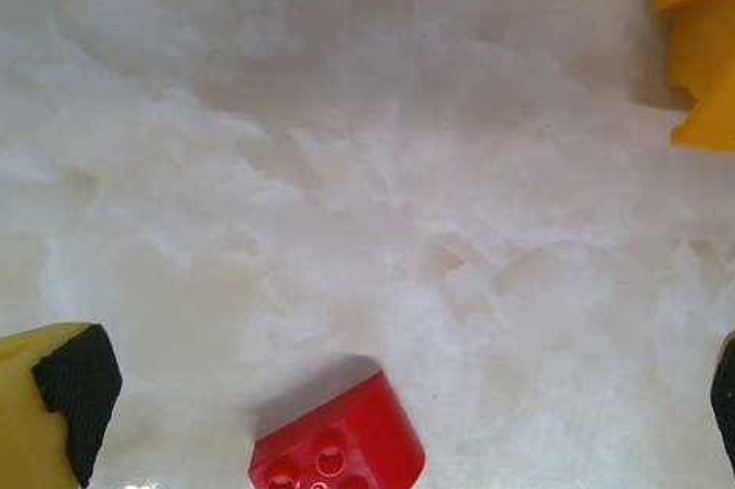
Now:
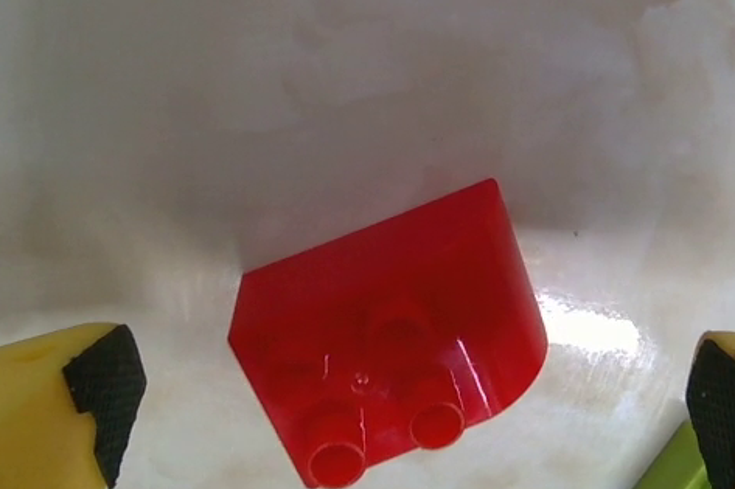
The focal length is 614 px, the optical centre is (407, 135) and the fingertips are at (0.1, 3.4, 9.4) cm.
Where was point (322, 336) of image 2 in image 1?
[295, 461]
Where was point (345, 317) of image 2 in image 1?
[306, 452]
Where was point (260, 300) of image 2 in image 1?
[264, 451]
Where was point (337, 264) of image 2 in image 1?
[303, 426]
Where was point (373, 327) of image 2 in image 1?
[320, 456]
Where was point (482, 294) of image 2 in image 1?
[376, 432]
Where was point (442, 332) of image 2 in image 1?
[358, 455]
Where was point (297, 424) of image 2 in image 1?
out of view
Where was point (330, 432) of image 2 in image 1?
out of view
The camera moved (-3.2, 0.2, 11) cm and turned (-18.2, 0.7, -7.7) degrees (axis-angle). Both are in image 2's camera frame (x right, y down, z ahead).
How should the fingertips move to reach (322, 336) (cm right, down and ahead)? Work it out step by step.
Match in image 1: (295, 461)
Lens distortion: small
Without the rotation = (295, 461) rotated by (18.2, -0.7, 7.7) degrees = (273, 226)
Disparity in y = 226 - 336 = -110 px
Pixels from centre = 226 - 135 = 91 px
Depth = (focal length · move down - pixels from centre · move ahead) / disparity = (614 · 0.2 - 91 · 11) / (-110) = (122.8 - 1001) / (-110) = -878.2 / (-110) = 8.0 cm
Right of the camera = (x - centre x) · depth / focal length = (322 - 407) · 8.0 / 614 = -1.1 cm
Down from the camera = (y - centre y) · depth / focal length = (336 - 135) · 8.0 / 614 = 2.6 cm
From the fingertips = (right, down, depth) - fingertips = (-1.1, 2.6, 8.0) - (0.1, 3.4, 9.4) = (-1.2, -0.8, -1.4) cm
Between the fingers? maybe
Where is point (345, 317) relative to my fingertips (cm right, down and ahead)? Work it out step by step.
Match in image 1: (306, 452)
Lens distortion: small
Without the rotation = (306, 452) rotated by (18.2, -0.7, 7.7) degrees = (283, 220)
Disparity in y = 220 - 317 = -97 px
Pixels from centre = 220 - 135 = 85 px
Depth = (focal length · move down - pixels from centre · move ahead) / disparity = (614 · 0.2 - 85 · 11) / (-97) = (122.8 - 935) / (-97) = -812.2 / (-97) = 8.4 cm
Right of the camera = (x - centre x) · depth / focal length = (345 - 407) · 8.4 / 614 = -0.8 cm
Down from the camera = (y - centre y) · depth / focal length = (317 - 135) · 8.4 / 614 = 2.5 cm
From the fingertips = (right, down, depth) - fingertips = (-0.8, 2.5, 8.4) - (0.1, 3.4, 9.4) = (-0.9, -0.9, -1.0) cm
Between the fingers? maybe
